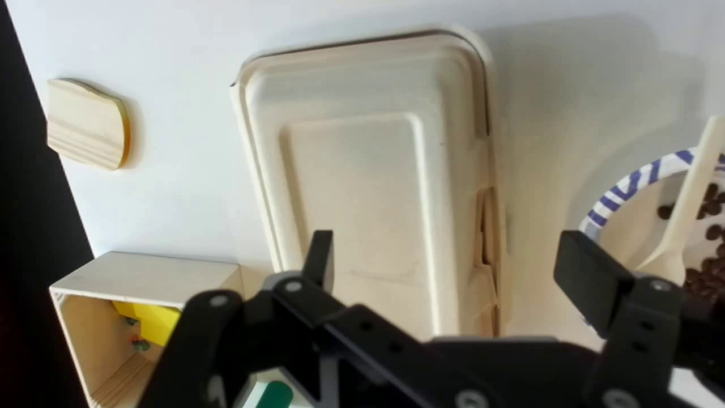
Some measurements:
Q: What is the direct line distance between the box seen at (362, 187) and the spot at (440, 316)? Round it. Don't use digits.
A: four inches
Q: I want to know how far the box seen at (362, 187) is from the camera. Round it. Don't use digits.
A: nine inches
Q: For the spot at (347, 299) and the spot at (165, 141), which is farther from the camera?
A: the spot at (165, 141)
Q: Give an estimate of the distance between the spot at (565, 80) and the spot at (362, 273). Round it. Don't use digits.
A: seven inches
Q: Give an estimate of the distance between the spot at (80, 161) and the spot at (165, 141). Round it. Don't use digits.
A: three inches
